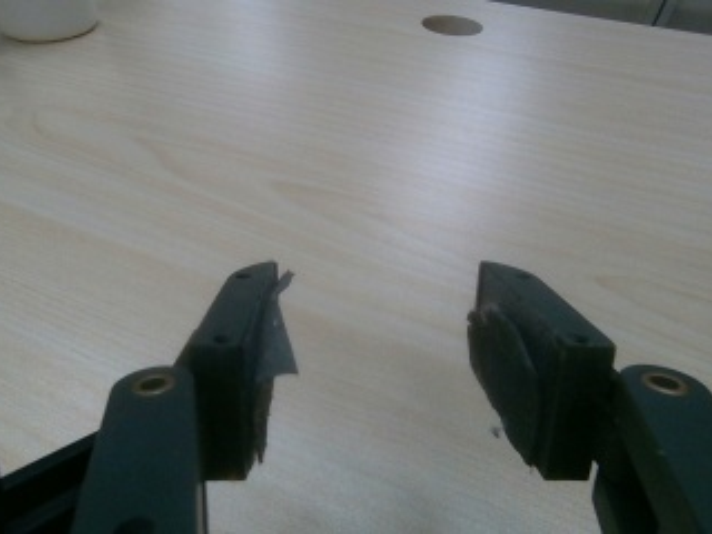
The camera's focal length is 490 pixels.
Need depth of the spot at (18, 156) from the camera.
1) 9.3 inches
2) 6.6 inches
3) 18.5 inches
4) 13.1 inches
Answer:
1)
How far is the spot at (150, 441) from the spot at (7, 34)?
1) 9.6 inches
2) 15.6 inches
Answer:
2)
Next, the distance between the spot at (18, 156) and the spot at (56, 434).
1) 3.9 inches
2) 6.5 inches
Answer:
2)
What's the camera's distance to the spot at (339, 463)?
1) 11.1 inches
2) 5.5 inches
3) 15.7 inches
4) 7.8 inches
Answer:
2)
